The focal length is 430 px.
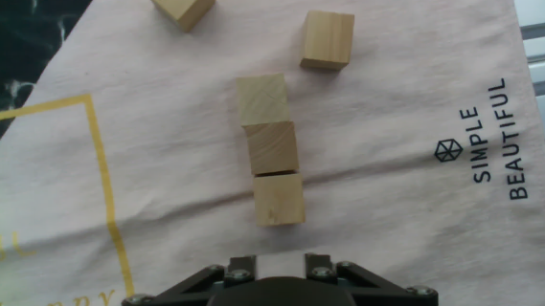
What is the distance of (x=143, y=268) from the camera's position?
0.292 metres

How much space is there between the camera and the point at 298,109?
0.291 metres

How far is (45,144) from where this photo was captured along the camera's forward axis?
0.956 feet

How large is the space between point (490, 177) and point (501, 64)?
3.01 inches

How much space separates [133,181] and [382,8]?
0.204 metres

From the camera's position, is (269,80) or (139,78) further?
(139,78)

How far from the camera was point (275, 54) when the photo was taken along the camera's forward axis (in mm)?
291

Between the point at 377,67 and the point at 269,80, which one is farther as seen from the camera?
the point at 377,67

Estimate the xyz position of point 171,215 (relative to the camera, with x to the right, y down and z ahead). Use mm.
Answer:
(-66, 41, 291)

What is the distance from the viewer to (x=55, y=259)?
291mm

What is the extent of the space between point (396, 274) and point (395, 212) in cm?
4.1

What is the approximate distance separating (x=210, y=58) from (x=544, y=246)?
0.846 feet

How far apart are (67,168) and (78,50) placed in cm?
7.9

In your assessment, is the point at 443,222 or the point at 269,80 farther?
the point at 443,222

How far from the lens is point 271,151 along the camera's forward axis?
0.864 feet

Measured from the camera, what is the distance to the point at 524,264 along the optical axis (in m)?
0.289

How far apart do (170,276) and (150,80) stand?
0.131 m

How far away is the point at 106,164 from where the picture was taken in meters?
0.291

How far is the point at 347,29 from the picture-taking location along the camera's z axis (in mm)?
263

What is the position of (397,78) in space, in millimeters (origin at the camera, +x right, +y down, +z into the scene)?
(85, -50, 290)

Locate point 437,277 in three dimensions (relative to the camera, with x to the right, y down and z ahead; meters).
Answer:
(0.111, 0.084, 0.291)
